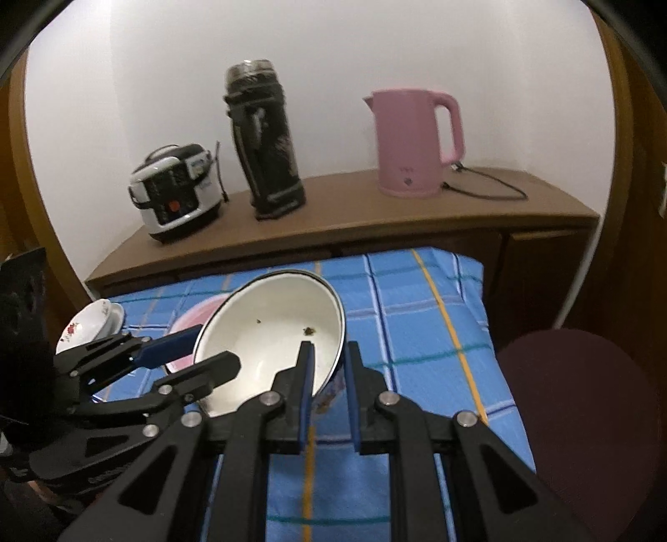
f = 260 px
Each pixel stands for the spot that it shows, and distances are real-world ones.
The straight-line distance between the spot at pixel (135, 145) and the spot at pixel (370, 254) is 91.8 cm.
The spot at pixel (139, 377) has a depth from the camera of 27.3 cm.
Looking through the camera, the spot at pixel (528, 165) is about 64.3 cm away.
